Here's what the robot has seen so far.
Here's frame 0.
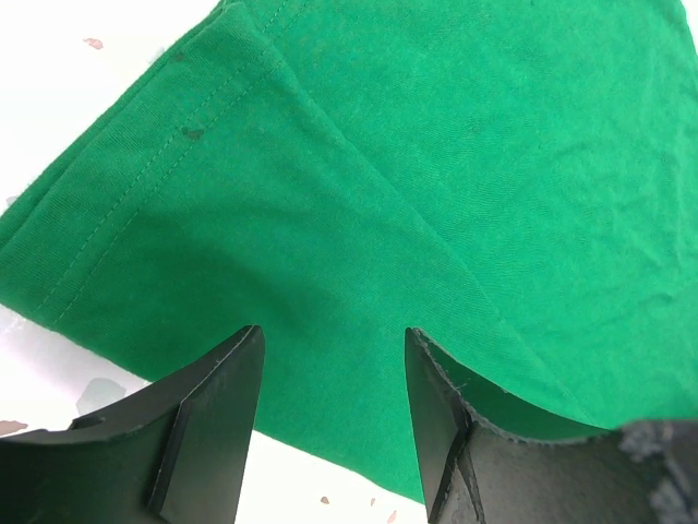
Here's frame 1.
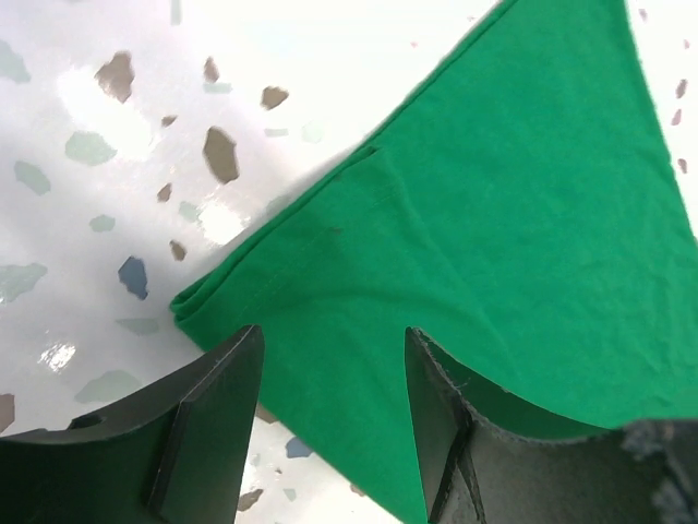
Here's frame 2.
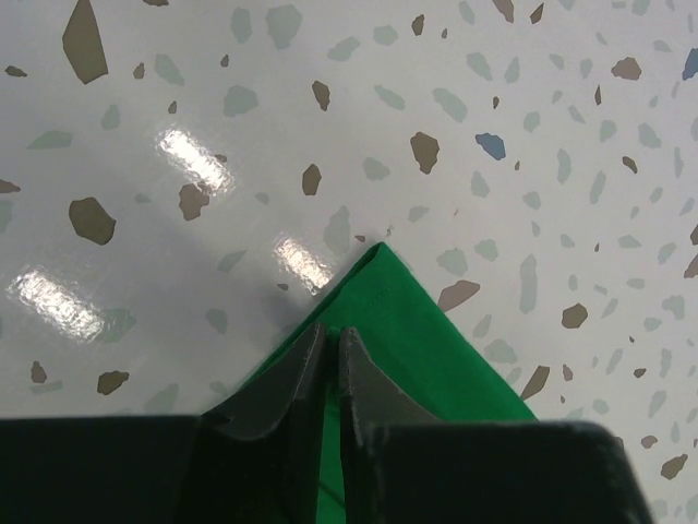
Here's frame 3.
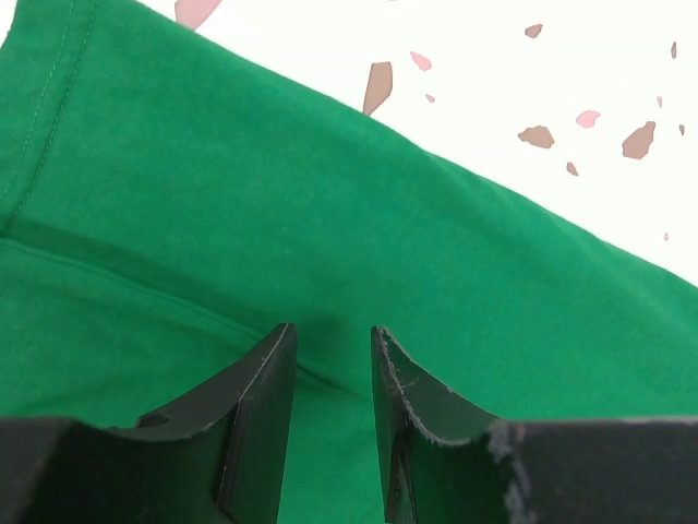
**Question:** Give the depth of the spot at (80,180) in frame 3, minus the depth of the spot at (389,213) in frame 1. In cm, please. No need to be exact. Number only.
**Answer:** -5

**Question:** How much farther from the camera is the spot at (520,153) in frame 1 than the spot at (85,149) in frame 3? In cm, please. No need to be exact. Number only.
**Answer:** 10

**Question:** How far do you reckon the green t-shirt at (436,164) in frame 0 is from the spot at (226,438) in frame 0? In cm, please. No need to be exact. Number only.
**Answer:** 14

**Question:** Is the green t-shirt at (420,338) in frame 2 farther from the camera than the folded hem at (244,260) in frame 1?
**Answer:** yes

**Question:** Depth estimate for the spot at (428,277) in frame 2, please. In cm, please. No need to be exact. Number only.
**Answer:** 21

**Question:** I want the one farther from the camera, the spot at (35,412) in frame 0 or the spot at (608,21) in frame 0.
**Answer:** spot at (608,21) in frame 0

